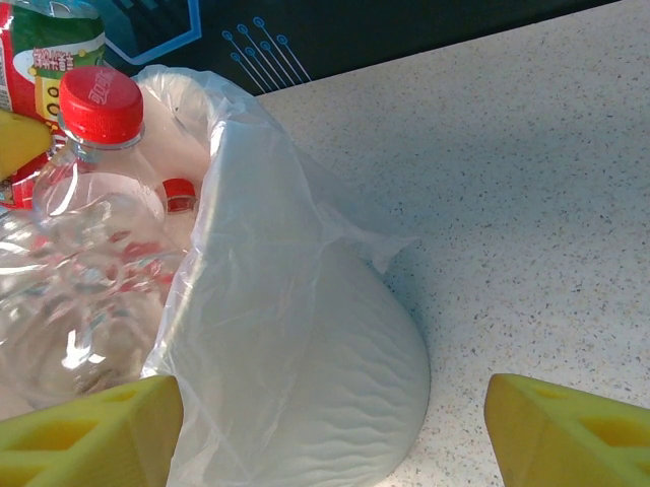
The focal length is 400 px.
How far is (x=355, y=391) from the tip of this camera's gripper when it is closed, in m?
0.147

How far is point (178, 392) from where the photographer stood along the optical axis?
0.092 meters

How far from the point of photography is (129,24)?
696 millimetres

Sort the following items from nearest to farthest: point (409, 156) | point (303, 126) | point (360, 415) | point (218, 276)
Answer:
point (218, 276)
point (360, 415)
point (409, 156)
point (303, 126)

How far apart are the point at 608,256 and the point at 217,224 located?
0.345 m

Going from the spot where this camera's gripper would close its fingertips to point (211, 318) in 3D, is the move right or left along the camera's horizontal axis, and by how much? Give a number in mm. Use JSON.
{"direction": "left", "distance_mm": 37}

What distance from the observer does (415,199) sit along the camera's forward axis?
1.530 feet

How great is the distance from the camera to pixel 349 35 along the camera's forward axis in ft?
1.924

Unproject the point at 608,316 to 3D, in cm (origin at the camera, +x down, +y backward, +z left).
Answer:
(5.5, -31.8, -22.8)

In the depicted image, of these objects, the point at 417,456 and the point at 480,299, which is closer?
the point at 417,456

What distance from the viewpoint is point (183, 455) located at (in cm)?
11.8

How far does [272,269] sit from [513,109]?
0.418 metres

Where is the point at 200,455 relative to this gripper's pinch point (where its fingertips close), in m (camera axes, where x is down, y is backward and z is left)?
(0.030, -0.030, 0.041)

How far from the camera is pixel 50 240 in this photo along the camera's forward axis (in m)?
0.184

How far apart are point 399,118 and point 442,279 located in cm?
24.7

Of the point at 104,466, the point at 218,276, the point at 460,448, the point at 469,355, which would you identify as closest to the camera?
the point at 104,466

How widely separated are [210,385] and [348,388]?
0.381 feet

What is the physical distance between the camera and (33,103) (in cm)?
21.1

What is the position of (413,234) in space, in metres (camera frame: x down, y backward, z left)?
(-0.014, -0.446, -0.098)

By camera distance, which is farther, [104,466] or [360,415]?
[360,415]

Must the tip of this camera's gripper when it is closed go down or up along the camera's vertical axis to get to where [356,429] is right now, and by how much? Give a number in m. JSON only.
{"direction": "down", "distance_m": 0.076}

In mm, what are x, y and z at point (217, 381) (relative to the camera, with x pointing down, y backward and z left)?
(42, -125, 34)

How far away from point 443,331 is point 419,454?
0.111m

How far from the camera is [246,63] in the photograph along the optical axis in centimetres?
70.1

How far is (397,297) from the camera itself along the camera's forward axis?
423 millimetres
